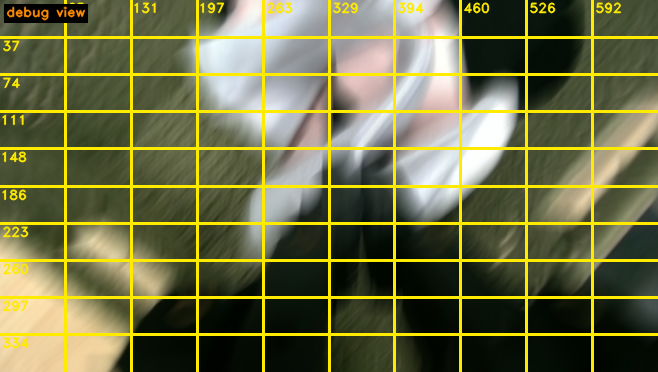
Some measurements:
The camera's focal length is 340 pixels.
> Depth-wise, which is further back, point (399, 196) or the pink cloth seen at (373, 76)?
The pink cloth seen at (373, 76).
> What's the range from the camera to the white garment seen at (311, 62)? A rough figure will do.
188mm.
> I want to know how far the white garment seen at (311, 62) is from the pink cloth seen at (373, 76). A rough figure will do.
35mm.
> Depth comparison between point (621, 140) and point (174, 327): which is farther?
Point (621, 140).
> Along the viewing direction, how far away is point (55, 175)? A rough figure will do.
166mm.
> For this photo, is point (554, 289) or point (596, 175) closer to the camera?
Point (554, 289).
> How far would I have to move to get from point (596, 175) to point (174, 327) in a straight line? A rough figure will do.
295mm.
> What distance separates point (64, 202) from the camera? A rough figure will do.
154mm.
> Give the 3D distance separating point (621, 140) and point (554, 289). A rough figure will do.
259mm.
